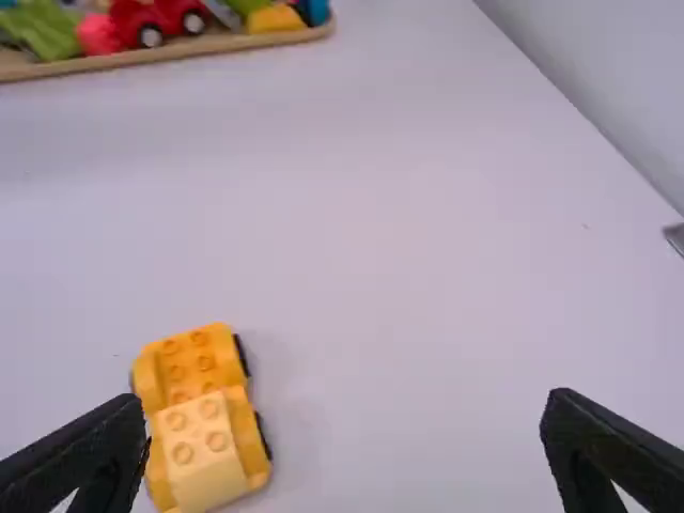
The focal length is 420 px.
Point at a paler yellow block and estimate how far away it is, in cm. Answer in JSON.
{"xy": [276, 18], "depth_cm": 43.7}
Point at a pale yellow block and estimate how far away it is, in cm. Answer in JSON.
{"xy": [205, 472], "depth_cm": 19.4}
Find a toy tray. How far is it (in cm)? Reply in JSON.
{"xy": [17, 68], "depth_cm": 38.5}
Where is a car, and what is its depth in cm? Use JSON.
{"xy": [36, 27], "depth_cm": 40.0}
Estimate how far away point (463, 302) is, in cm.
29.0
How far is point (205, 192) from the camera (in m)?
0.332
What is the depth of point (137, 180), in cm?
33.6
